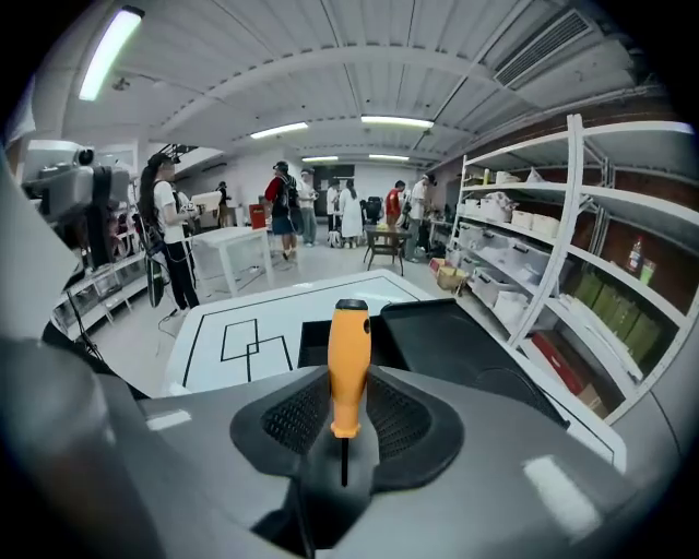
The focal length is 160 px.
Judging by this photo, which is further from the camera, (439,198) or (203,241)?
(439,198)

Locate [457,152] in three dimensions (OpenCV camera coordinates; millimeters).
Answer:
(2872, -3489, 3173)

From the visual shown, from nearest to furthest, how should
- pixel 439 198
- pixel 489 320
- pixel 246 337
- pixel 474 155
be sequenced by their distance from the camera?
pixel 246 337
pixel 489 320
pixel 474 155
pixel 439 198

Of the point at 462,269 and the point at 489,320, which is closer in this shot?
the point at 489,320

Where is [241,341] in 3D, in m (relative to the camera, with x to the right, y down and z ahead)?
(-0.198, 0.106, 0.268)

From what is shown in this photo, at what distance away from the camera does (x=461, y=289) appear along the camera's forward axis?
203.9 cm

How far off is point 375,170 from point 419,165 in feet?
5.50

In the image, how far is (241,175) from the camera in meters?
4.42

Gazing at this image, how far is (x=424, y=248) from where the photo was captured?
371.0 centimetres

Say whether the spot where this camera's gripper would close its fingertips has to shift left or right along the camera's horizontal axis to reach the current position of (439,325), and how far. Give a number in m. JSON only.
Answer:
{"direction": "right", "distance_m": 0.141}

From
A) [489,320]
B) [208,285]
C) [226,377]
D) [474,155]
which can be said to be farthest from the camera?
[474,155]

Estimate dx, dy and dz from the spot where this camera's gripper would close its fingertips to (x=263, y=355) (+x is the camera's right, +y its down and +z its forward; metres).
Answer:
(-0.135, 0.066, 0.141)

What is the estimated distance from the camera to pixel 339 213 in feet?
13.13

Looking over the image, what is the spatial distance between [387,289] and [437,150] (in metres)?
5.84

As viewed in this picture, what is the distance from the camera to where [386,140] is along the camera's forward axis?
3.70m

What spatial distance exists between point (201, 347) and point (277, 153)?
6033mm

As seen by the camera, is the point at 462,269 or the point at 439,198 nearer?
the point at 462,269

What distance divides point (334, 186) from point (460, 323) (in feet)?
14.93

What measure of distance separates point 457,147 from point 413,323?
17.571ft

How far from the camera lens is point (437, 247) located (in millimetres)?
3439

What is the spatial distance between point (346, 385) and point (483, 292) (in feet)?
7.00

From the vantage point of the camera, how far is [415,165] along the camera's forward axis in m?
4.95

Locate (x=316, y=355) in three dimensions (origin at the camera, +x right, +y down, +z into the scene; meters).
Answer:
(-0.050, 0.112, 0.247)

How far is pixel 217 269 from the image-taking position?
8.243 feet

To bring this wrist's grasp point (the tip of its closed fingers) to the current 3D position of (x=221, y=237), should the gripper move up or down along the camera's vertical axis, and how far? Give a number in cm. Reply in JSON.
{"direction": "up", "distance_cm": 50.5}

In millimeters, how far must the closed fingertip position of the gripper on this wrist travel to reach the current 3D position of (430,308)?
209

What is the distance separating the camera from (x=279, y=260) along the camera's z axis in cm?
294.8
